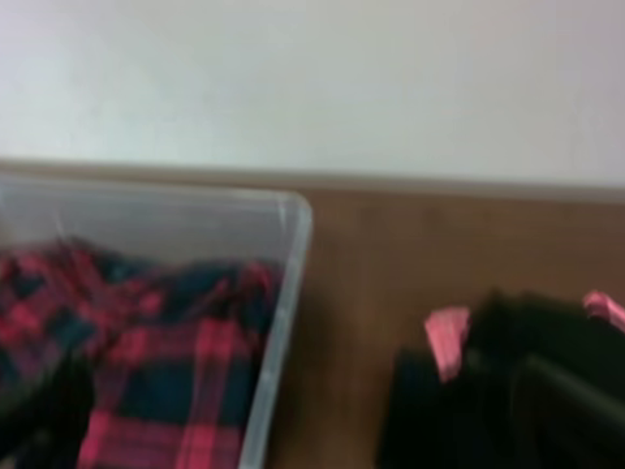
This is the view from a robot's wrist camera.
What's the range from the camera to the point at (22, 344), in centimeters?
About 30.6 centimeters from the camera.
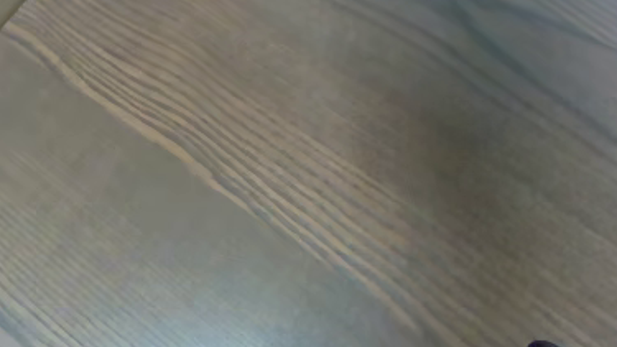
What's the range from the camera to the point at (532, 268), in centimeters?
About 42.6 centimeters from the camera.
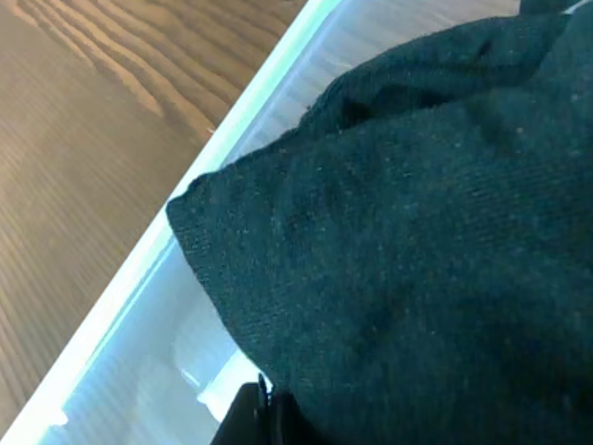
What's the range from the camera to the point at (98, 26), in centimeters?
About 33.3 centimeters from the camera.
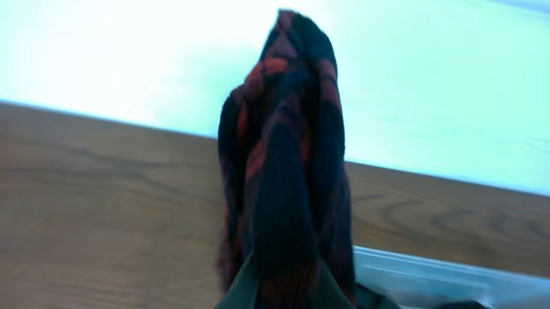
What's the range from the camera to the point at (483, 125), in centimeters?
About 47.6 centimeters from the camera.
